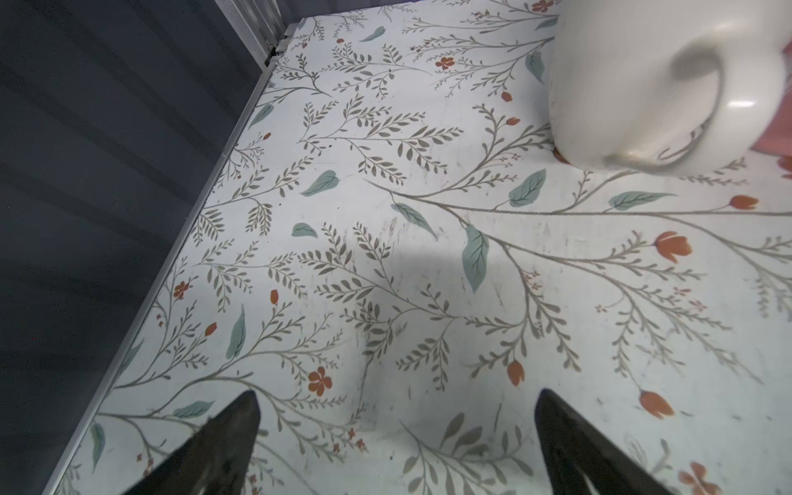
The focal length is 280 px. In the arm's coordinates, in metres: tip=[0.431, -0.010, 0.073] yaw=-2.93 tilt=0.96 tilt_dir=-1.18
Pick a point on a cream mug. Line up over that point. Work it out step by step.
Cream mug: at (622, 85)
Spot straight below the gripper: (422, 405)
Gap right in the image ≈ 0.100 m
Gap up in the image ≈ 0.107 m
Image right, in the arm's axes = (cos(yaw), sin(yaw)) = (cos(-2.93), sin(-2.93)) = (-0.978, -0.210)
Image up, in the arm's axes = (-sin(yaw), cos(yaw)) = (0.210, -0.978)
Move = gap right * image right + gap up * image up = 0.100 * (-0.978, -0.210) + 0.107 * (0.210, -0.978) = (-0.075, -0.126) m
New position = tip + move = (0.431, -0.010) + (-0.075, -0.126) = (0.356, -0.136) m
Length of the move = sqrt((-0.075)^2 + (-0.126)^2) = 0.147 m
Lined up to begin with (within 0.02 m)? 0.147 >= 0.02, so no
